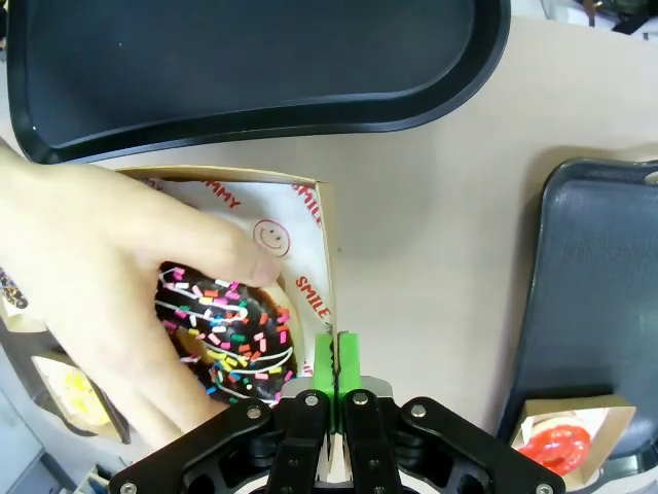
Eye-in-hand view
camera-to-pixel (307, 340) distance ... 6.5 inches
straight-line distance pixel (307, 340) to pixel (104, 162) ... 10.5 inches
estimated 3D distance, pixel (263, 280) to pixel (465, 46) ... 7.7 inches
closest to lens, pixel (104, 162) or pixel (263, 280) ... Pixel (263, 280)
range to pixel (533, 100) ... 8.4 inches
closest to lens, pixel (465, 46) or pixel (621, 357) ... Pixel (465, 46)
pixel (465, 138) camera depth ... 9.3 inches
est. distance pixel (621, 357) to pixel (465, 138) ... 10.5 inches
